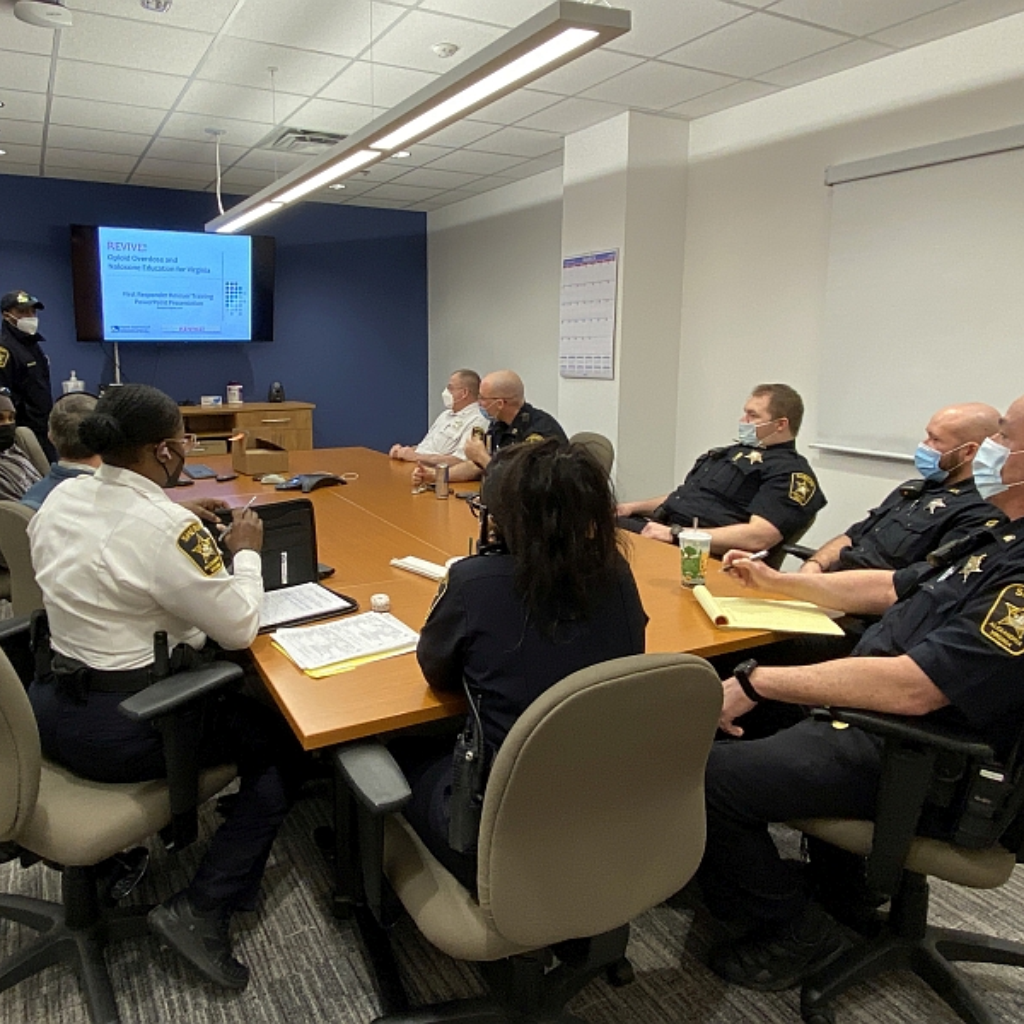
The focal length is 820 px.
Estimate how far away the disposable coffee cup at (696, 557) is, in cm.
225.0
